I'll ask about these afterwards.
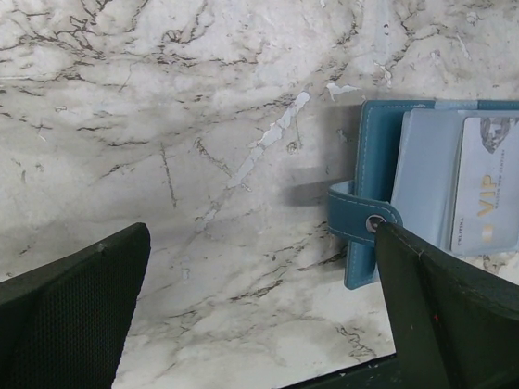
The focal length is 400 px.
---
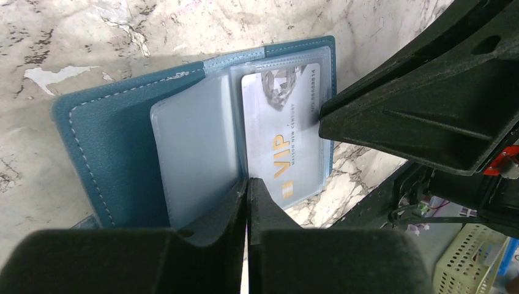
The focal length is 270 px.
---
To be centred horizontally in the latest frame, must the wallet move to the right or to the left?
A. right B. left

A. right

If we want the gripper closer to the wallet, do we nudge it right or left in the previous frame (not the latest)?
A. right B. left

A. right

